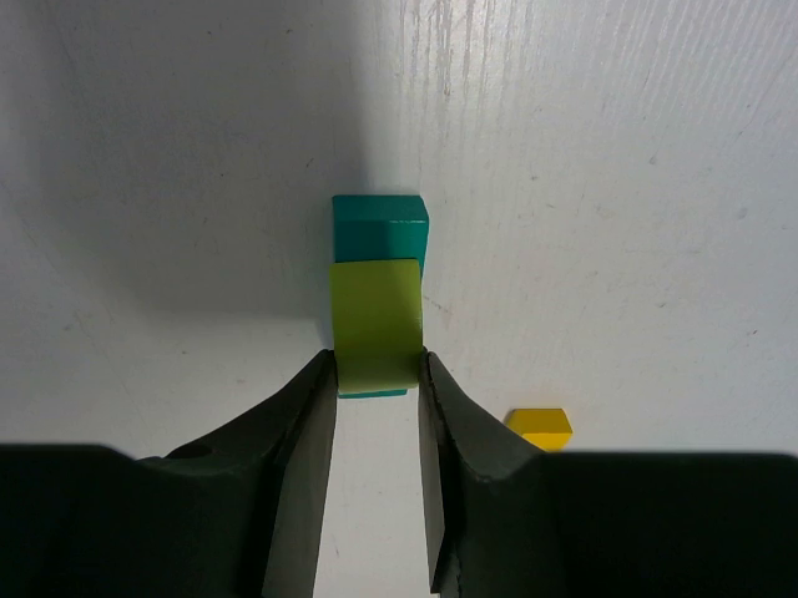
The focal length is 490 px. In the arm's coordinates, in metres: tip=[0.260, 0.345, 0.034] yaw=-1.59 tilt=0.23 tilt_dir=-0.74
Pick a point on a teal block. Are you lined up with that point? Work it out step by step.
Teal block: pixel (379, 224)
Spot straight below the gripper: (378, 360)
Gap right in the image ≈ 0.002 m
Gap up in the image ≈ 0.043 m
Image right, in the arm's axes = (cos(yaw), sin(yaw)) = (cos(-1.59), sin(-1.59)) = (-0.019, -1.000)
Image up, in the arm's axes = (-sin(yaw), cos(yaw)) = (1.000, -0.019)
Move = gap right × image right + gap up × image up = 0.002 × (-0.019, -1.000) + 0.043 × (1.000, -0.019) = (0.043, -0.003) m
Target = tip + move = (0.260, 0.345) + (0.043, -0.003) = (0.303, 0.342) m
Length of the move = √(0.043² + (-0.003)²) = 0.043 m
Lined up (within 0.02 m)? 0.043 ≥ 0.02, so no
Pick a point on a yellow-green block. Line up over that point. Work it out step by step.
Yellow-green block: pixel (377, 318)
Spot straight below the gripper: (378, 360)
Gap right in the image ≈ 0.000 m
Gap up in the image ≈ 0.021 m
Image right, in the arm's axes = (cos(yaw), sin(yaw)) = (cos(-1.59), sin(-1.59)) = (-0.019, -1.000)
Image up, in the arm's axes = (-sin(yaw), cos(yaw)) = (1.000, -0.019)
Move = gap right × image right + gap up × image up = 0.000 × (-0.019, -1.000) + 0.021 × (1.000, -0.019) = (0.021, 0.000) m
Target = tip + move = (0.260, 0.345) + (0.021, 0.000) = (0.281, 0.345) m
Length of the move = √(0.021² + 0.000²) = 0.021 m
Lined up already (within 0.02 m)? 0.021 ≥ 0.02, so no
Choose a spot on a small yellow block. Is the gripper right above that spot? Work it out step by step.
Small yellow block: pixel (539, 427)
Spot straight below the gripper: (378, 360)
Gap right in the image ≈ 0.071 m
Gap up in the image ≈ -0.069 m
Image right, in the arm's axes = (cos(yaw), sin(yaw)) = (cos(-1.59), sin(-1.59)) = (-0.019, -1.000)
Image up, in the arm's axes = (-sin(yaw), cos(yaw)) = (1.000, -0.019)
Move = gap right × image right + gap up × image up = 0.071 × (-0.019, -1.000) + (-0.069) × (1.000, -0.019) = (-0.070, -0.070) m
Target = tip + move = (0.260, 0.345) + (-0.070, -0.070) = (0.190, 0.275) m
Length of the move = √((-0.070)² + (-0.070)²) = 0.099 m
Lined up (within 0.02 m)? 0.099 ≥ 0.02, so no
